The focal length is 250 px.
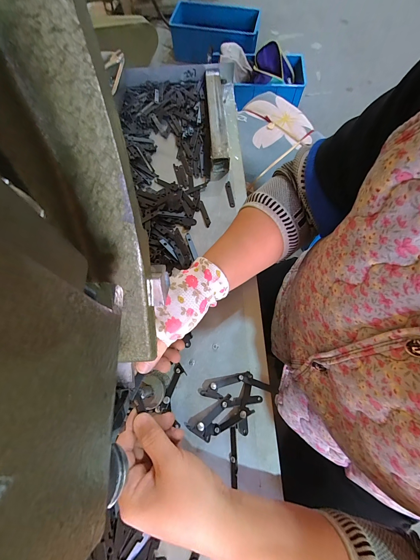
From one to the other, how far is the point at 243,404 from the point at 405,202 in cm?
26.8

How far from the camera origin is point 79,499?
77mm

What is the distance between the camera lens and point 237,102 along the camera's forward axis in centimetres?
150.6

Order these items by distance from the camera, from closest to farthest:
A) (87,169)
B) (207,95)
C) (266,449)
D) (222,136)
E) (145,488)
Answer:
1. (87,169)
2. (145,488)
3. (266,449)
4. (222,136)
5. (207,95)

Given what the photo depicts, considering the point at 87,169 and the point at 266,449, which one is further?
the point at 266,449

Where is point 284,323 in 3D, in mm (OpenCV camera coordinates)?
(130, 77, 443)

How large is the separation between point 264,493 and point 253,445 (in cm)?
4.6

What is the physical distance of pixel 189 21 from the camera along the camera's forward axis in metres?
1.760

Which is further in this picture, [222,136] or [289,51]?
[289,51]

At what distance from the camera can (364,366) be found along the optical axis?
0.228 metres

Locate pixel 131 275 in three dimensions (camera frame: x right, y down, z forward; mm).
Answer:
(-44, -2, 143)

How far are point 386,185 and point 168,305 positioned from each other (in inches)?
8.14

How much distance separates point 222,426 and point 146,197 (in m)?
0.360

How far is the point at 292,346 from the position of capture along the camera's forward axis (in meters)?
0.337

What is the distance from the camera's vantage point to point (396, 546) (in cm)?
22.0

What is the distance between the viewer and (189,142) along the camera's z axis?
1.567ft

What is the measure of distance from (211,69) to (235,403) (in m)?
0.616

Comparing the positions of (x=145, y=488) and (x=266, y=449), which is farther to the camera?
(x=266, y=449)

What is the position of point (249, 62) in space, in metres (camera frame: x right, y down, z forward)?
(0.242, -1.339, 1.564)

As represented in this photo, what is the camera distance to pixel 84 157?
0.360 ft

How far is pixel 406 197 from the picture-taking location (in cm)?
18.0

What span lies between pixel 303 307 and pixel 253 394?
0.129m

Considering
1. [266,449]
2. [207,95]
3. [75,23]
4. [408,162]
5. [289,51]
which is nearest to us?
[75,23]
